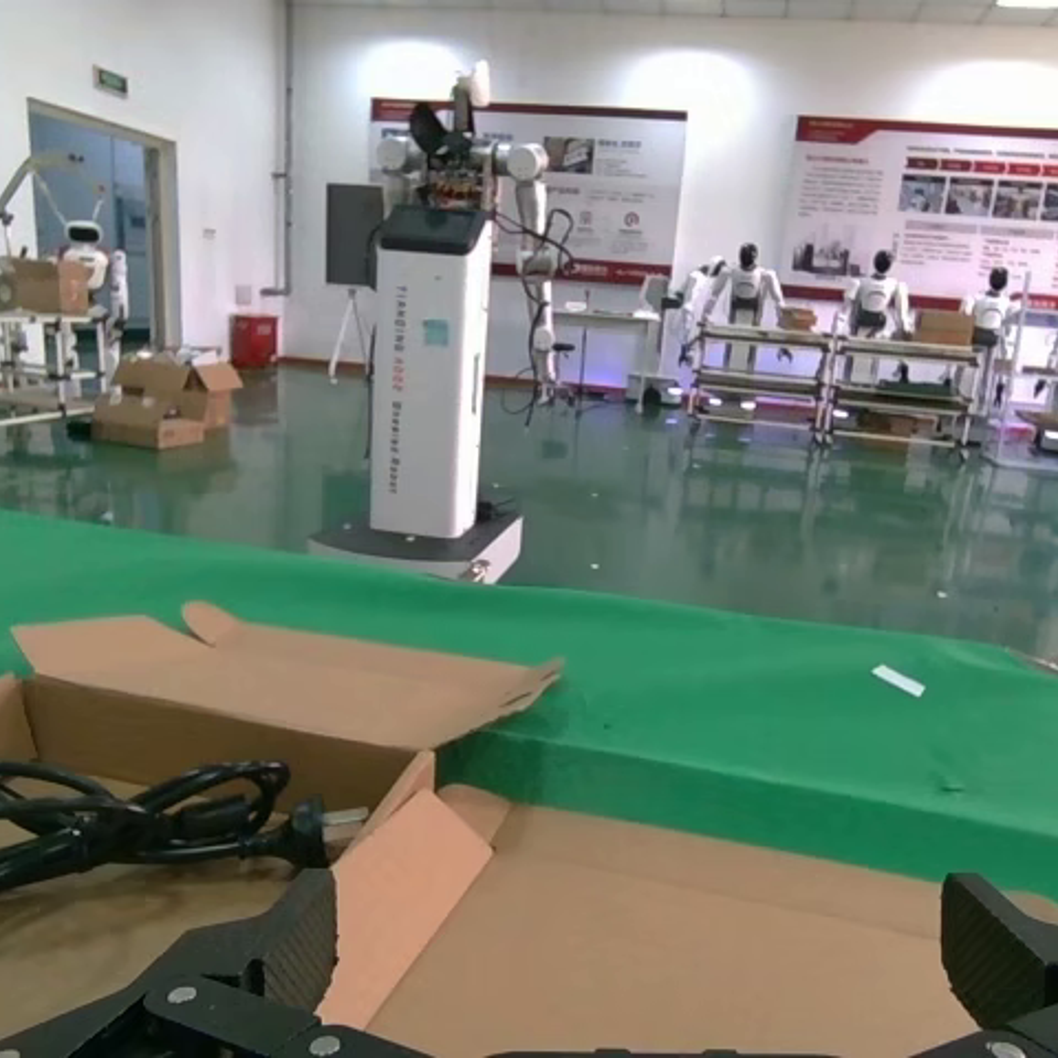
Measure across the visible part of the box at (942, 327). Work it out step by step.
Real size: about 33.9 cm
Edge pixels: (918, 325), (973, 330)
Size in the image = sqrt((973 - 918)^2 + (330 - 325)^2) = 55 px
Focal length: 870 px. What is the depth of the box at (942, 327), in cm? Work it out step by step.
Distance from the camera = focal length * real size / size in the image = 870 * 33.9 / 55 = 536.2 cm
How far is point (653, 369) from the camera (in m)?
6.466
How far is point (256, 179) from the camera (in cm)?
663.9
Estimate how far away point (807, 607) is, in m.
3.090
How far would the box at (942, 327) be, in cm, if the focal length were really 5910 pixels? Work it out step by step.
Distance from the camera = focal length * real size / size in the image = 5910 * 33.9 / 55 = 3642.7 cm
